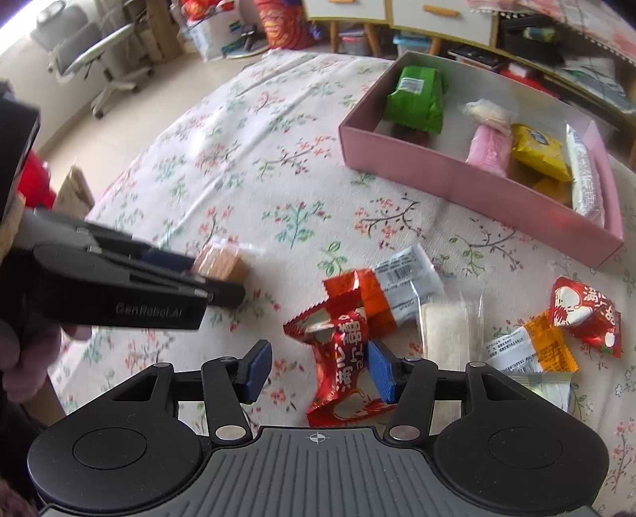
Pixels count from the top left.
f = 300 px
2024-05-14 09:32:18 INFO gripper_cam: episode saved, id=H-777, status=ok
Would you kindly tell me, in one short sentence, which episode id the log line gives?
The episode id is H-777.
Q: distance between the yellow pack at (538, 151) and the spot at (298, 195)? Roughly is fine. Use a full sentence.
From the yellow pack at (538, 151) to the spot at (298, 195) it is 0.22 meters.
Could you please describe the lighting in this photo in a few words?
Bright, soft indoor light.
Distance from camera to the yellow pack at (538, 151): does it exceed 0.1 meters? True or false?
true
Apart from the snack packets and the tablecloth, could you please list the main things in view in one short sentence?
There is a pink open box, a black gripper, a grey office chair and some furniture with drawers.
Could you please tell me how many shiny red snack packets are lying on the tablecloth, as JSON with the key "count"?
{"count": 2}
